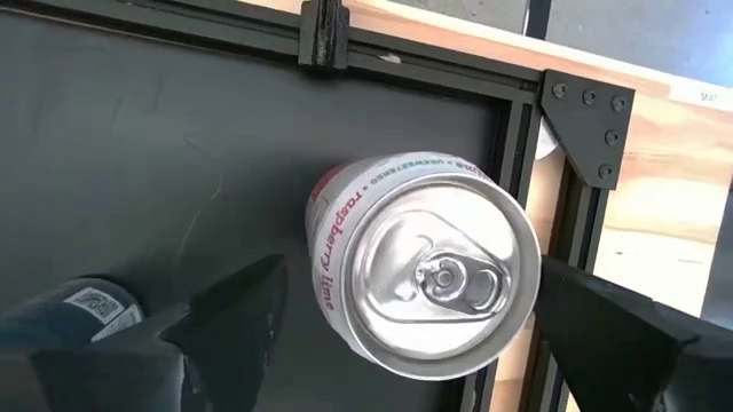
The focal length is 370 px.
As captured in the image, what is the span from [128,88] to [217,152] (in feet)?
0.176

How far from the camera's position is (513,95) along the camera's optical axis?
0.208 meters

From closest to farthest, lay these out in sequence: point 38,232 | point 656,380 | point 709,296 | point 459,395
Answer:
point 656,380 → point 38,232 → point 459,395 → point 709,296

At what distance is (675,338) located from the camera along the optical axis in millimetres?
60

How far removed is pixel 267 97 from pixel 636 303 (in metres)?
0.188

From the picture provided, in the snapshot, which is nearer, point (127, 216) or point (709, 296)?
point (127, 216)

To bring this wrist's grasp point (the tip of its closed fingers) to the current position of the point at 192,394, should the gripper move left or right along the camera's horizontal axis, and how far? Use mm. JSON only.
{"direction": "left", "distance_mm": 40}

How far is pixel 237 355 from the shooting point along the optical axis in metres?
0.075

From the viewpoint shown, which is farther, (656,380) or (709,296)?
(709,296)

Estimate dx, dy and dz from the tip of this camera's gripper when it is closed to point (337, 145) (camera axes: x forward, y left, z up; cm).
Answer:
(10.3, 3.0, 5.5)

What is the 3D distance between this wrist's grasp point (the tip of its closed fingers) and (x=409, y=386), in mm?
159

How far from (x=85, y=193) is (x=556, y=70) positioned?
10.68 inches

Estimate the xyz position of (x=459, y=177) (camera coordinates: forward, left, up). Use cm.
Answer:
(9.4, -2.2, 0.8)

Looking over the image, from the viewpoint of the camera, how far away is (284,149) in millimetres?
208

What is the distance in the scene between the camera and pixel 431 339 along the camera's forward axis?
3.76 inches

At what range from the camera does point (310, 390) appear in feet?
0.739

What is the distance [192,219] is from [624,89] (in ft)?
0.834

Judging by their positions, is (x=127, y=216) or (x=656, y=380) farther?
(x=127, y=216)

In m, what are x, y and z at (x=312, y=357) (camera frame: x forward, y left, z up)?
(0.223, 0.036, -0.090)

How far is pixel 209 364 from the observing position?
6.4 cm

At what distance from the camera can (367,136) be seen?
0.705ft

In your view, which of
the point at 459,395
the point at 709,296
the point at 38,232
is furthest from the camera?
the point at 709,296

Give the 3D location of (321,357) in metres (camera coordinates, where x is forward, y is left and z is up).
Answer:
(0.224, 0.030, -0.090)

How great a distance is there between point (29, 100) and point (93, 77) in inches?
1.26

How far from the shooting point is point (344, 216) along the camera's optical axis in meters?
0.097

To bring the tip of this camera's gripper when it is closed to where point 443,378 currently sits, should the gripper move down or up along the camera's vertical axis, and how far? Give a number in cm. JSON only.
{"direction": "down", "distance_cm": 2.5}

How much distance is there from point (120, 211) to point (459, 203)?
0.609 ft
